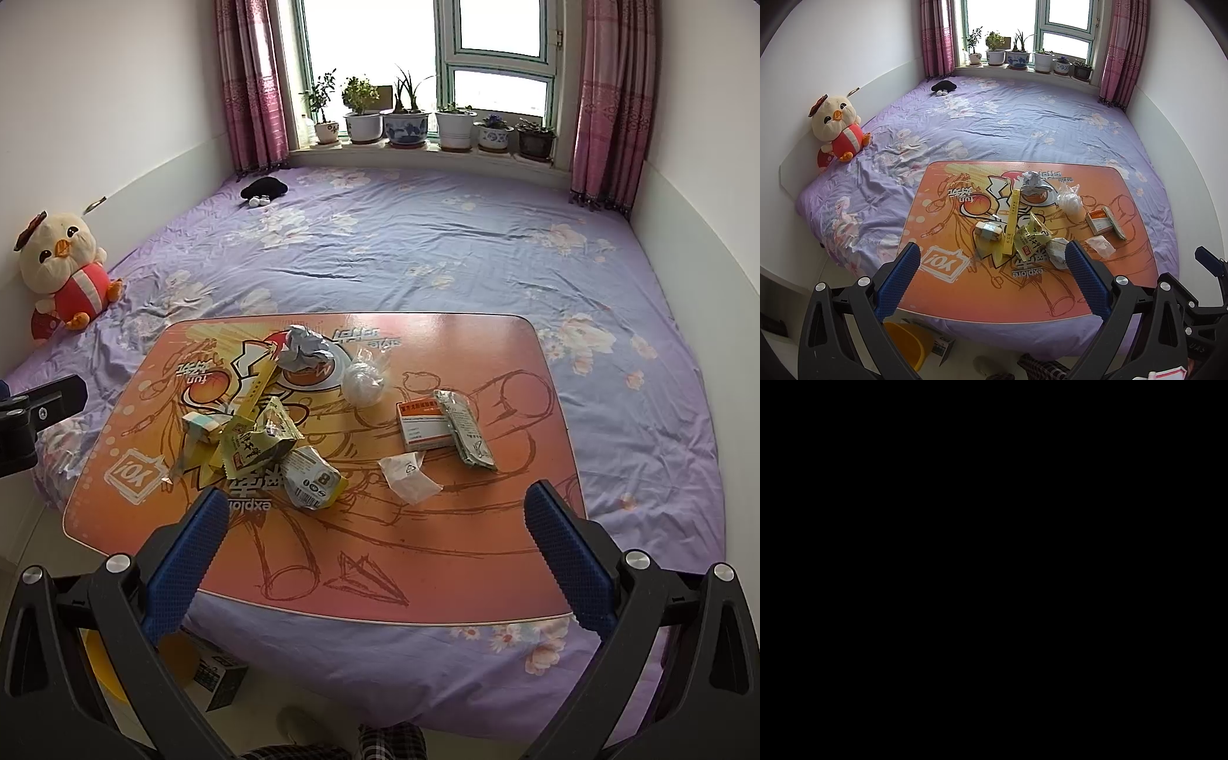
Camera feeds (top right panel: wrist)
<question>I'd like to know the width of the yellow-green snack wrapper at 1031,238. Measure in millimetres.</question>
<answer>The yellow-green snack wrapper at 1031,238 measures 68 mm across.</answer>
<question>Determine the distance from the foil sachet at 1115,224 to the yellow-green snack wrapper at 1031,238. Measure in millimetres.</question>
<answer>As the crow flies, the foil sachet at 1115,224 to the yellow-green snack wrapper at 1031,238 is 204 mm.</answer>
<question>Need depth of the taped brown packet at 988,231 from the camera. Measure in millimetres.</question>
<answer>The taped brown packet at 988,231 lies at roughly 320 mm from the camera.</answer>
